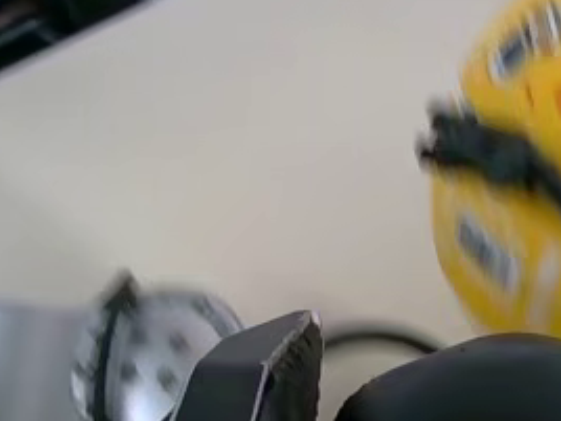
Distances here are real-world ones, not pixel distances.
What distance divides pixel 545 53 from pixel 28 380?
0.198m

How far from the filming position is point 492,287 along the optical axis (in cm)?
25.2

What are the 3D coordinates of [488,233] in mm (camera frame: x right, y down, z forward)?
(64, 7, 247)

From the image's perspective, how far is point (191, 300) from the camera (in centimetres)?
29.4

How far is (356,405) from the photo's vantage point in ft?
0.280

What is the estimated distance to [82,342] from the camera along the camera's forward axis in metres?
0.287

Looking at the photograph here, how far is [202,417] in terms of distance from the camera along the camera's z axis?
71 mm

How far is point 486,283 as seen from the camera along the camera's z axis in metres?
0.255

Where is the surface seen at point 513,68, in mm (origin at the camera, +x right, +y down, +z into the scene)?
(71, -44, 249)

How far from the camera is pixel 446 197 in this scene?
0.884ft

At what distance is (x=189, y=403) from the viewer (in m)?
0.073

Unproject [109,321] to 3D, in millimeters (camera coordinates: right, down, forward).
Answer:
(-56, 37, 282)

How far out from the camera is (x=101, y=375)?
0.897 feet
